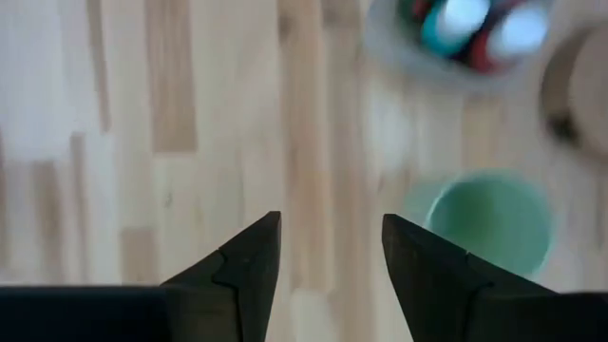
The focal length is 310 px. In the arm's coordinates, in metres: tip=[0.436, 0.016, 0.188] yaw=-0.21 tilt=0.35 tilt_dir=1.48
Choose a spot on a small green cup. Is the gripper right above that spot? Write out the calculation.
Small green cup: pixel (489, 223)
Spot straight below the gripper: (324, 189)
Offset right in the image ≈ 0.116 m
Offset up in the image ≈ -0.018 m
Image right, in the arm's axes = (cos(yaw), sin(yaw)) = (cos(-0.21), sin(-0.21)) = (0.978, -0.208)
Image up, in the arm's axes = (-sin(yaw), cos(yaw)) = (0.208, 0.978)
Move = offset right × image right + offset up × image up = 0.116 × (0.978, -0.208) + (-0.018) × (0.208, 0.978) = (0.110, -0.042) m
New position = tip + move = (0.436, 0.016) + (0.110, -0.042) = (0.546, -0.026) m
Distance to move = √(0.110² + (-0.042)²) = 0.118 m
Lined up (within 0.02 m)? 0.118 ≥ 0.02, so no
